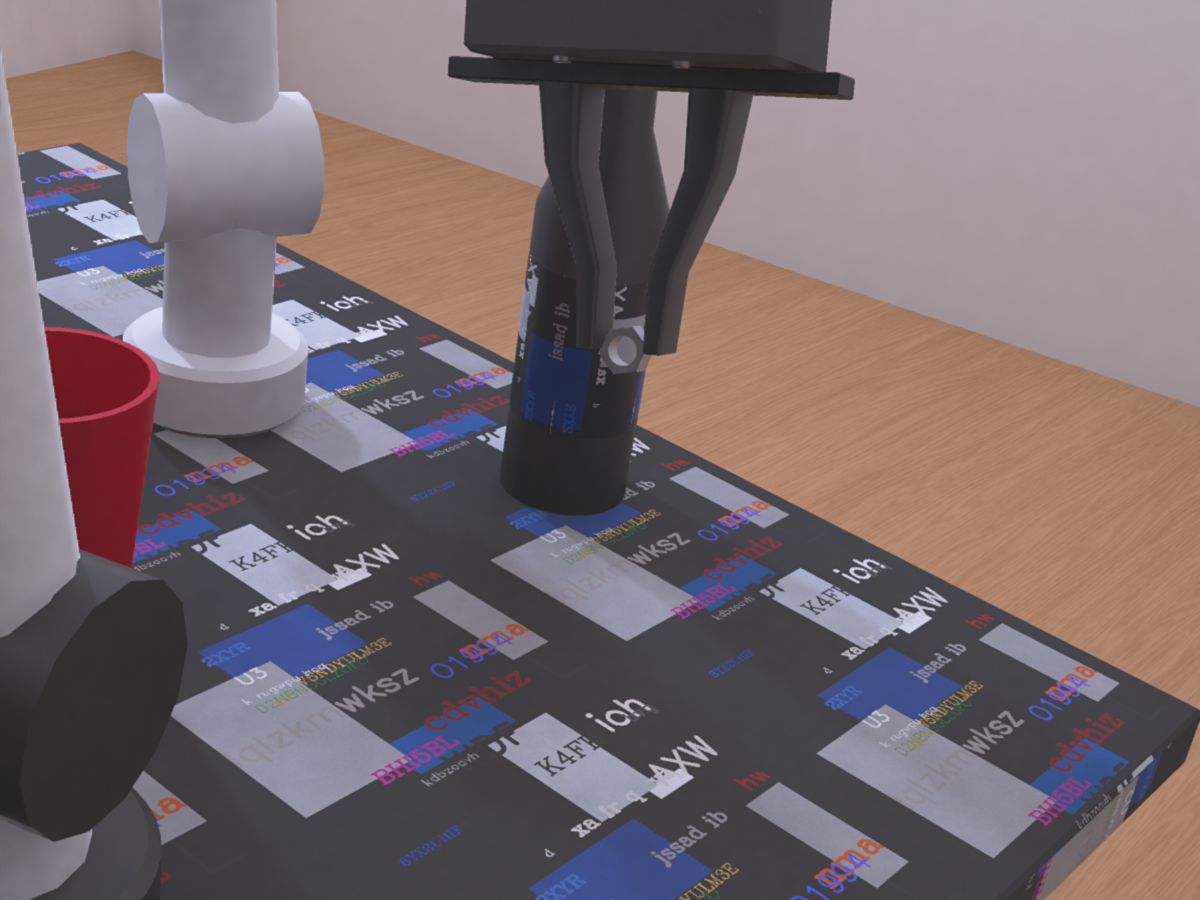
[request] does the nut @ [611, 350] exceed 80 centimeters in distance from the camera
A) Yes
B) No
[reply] B)
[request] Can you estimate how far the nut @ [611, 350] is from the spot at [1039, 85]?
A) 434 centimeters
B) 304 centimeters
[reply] B)
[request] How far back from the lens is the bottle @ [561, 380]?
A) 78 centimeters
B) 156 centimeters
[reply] A)
